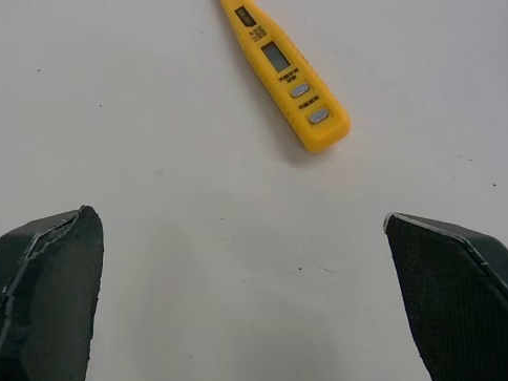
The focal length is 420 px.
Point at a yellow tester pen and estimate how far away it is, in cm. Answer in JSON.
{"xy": [312, 110], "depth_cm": 16.1}
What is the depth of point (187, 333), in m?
0.128
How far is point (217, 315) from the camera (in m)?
0.131
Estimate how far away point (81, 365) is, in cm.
7.8
